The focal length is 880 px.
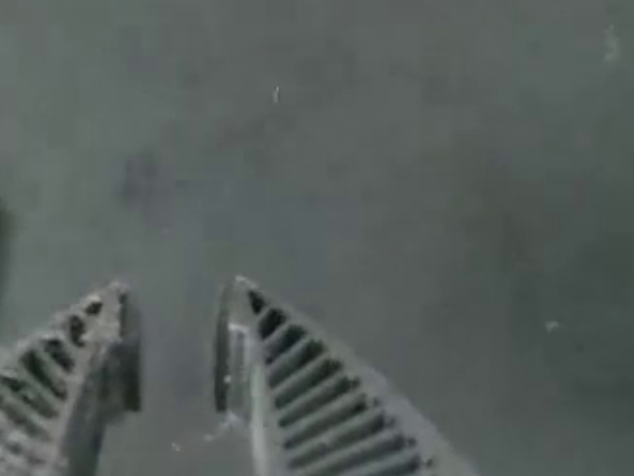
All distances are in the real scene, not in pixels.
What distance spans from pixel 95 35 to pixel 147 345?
9.6cm

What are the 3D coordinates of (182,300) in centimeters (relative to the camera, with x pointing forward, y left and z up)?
(24.1, 3.7, -1.8)

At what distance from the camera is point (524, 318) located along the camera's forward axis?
0.247m

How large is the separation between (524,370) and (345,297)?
50mm

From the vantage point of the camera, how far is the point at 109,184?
248mm

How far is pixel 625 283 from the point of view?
0.825 feet

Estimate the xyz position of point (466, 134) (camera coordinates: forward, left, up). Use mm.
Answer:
(259, -42, 30)

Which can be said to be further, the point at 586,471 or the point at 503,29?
the point at 503,29

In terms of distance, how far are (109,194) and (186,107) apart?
1.37 inches

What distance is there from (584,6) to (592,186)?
0.056 meters

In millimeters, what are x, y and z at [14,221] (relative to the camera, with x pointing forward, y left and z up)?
(243, 86, 4)

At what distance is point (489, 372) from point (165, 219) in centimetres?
9.7

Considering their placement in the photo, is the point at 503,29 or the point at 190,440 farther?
the point at 503,29

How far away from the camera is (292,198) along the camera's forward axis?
251 millimetres

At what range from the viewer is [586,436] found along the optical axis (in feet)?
0.792

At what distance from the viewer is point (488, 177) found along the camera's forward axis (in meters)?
0.256

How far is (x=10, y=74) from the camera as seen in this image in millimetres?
254

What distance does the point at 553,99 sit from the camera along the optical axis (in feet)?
0.864

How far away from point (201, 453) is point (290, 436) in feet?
0.448

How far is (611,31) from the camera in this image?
10.62 inches
